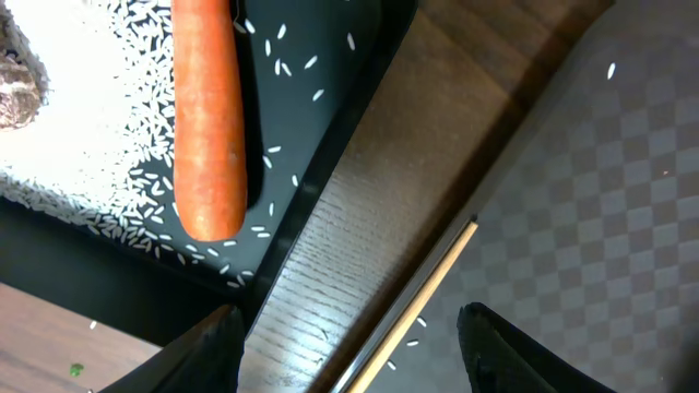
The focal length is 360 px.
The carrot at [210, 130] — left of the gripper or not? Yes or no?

Yes

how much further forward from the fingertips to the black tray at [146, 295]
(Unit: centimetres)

5.9

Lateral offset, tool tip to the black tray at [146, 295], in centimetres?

9.7 to the left

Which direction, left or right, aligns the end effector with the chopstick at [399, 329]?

right

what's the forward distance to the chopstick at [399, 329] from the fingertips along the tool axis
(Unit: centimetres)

7.2

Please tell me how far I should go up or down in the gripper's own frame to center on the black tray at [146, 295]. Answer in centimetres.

4.3 down

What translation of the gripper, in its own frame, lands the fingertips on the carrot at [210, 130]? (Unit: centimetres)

5.6 to the left; 3.4 up; 6.9 forward

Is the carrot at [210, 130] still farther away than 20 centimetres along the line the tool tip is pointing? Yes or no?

No

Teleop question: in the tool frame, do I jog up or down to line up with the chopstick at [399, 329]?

down

